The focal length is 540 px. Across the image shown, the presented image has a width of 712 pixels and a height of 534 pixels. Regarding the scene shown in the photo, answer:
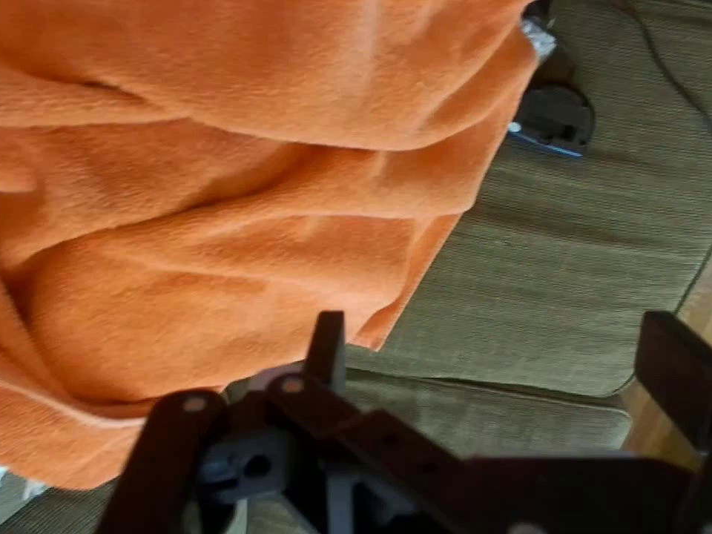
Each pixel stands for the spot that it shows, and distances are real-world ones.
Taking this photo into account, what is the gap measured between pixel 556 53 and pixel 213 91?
460mm

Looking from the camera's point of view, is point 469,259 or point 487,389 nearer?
point 469,259

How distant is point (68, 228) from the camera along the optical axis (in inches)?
10.15

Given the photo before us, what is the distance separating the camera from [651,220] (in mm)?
648

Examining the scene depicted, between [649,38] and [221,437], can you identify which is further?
[649,38]

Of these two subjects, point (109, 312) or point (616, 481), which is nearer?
point (616, 481)

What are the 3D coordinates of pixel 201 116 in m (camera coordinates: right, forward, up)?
(-0.067, 0.240, 0.065)

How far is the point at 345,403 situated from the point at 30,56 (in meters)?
0.203

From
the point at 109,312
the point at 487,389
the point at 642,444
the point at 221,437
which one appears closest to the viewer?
the point at 221,437

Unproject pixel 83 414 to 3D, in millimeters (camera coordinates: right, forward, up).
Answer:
(-135, 279, -74)

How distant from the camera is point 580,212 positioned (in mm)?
646

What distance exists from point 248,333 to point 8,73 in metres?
0.201

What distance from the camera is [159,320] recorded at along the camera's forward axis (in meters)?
0.302

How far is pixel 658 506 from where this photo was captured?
3.19 inches

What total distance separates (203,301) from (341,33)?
0.163 metres

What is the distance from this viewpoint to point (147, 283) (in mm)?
289

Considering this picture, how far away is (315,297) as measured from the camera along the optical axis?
1.292 feet

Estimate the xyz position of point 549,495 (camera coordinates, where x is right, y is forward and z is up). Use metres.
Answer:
(0.030, 0.082, -0.035)

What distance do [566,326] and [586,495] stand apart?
0.691 meters

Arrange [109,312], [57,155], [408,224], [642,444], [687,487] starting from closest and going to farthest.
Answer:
[687,487] → [57,155] → [109,312] → [408,224] → [642,444]

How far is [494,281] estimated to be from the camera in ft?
2.279

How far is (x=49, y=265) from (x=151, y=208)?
0.188 feet

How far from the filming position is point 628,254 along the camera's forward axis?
67.0 cm
